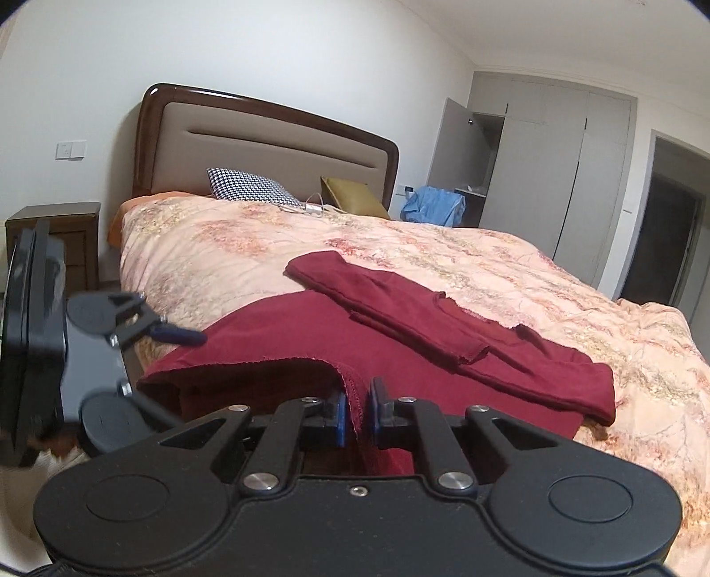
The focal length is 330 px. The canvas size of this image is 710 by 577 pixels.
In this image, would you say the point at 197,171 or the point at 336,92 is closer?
the point at 197,171

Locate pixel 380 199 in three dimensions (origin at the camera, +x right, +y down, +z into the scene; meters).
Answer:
(0.157, -0.777, 2.332)

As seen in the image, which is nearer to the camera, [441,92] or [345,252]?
[345,252]

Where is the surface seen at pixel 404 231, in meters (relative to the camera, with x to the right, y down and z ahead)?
(0.187, -0.311, 1.351)

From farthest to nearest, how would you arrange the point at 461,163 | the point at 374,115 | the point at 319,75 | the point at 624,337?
1. the point at 461,163
2. the point at 374,115
3. the point at 319,75
4. the point at 624,337

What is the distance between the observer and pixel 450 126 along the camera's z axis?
285.6cm

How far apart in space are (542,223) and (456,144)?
1.209 metres

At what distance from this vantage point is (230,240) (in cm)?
62.6

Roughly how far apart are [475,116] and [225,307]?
139.46 inches

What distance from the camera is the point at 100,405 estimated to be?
12.7cm

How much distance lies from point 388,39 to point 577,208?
2.104m

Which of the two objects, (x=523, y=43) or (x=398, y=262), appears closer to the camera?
(x=398, y=262)

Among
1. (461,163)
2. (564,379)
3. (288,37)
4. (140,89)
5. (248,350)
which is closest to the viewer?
(248,350)

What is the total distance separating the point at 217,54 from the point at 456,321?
1.921 meters

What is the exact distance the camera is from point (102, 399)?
0.131 meters

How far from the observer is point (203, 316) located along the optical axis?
0.387 meters

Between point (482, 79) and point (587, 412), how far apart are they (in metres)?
3.668

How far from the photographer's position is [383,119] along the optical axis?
7.646 feet

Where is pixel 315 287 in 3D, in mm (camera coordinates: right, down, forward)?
(-65, -29, 490)

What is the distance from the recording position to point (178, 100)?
1.223 meters

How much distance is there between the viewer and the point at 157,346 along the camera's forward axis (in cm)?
37.6

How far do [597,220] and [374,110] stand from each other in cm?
206.4

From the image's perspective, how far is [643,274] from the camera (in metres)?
2.880
